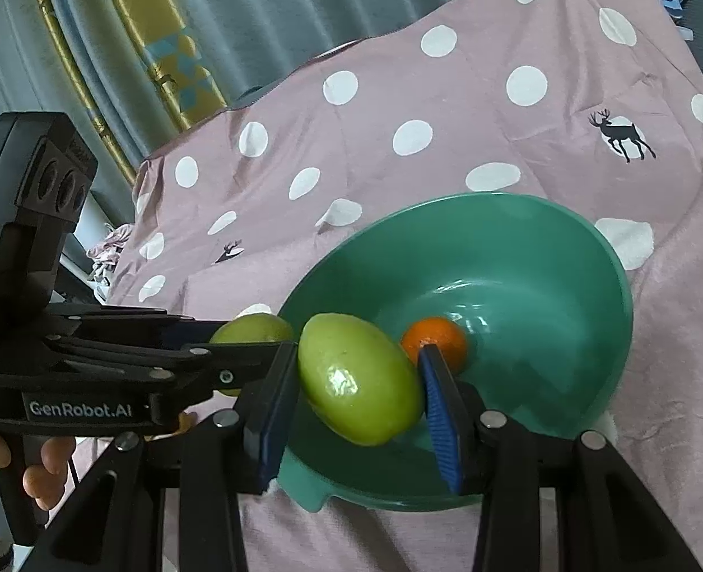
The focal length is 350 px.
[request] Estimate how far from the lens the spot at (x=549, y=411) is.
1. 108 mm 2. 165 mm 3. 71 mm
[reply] 2.
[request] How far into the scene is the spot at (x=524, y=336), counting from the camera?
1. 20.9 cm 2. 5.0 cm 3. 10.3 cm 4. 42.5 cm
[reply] 1.
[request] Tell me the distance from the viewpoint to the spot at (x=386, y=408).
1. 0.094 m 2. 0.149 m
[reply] 1.
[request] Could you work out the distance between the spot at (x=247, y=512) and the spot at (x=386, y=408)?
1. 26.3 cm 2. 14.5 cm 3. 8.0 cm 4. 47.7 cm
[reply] 2.
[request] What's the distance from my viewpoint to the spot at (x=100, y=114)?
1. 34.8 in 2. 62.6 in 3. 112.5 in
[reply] 1.
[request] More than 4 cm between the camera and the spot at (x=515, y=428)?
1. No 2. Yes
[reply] 2.
